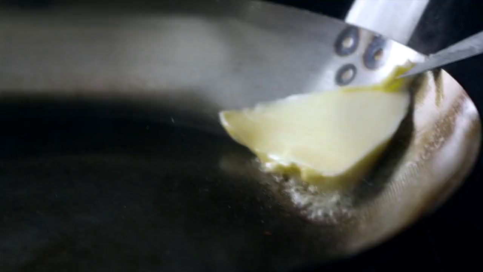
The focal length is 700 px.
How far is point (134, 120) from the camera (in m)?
0.291
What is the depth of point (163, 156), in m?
0.273
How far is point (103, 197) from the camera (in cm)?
25.7
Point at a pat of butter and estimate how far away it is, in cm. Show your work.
Pixel: (322, 132)
Edges: (236, 140), (403, 117)
Size in the image = sqrt((403 - 236)^2 + (140 - 117)^2) = 169 px
Real size: about 6.3 cm
Distance = focal length * real size / size in the image = 700 * 6.3 / 169 = 26.1 cm
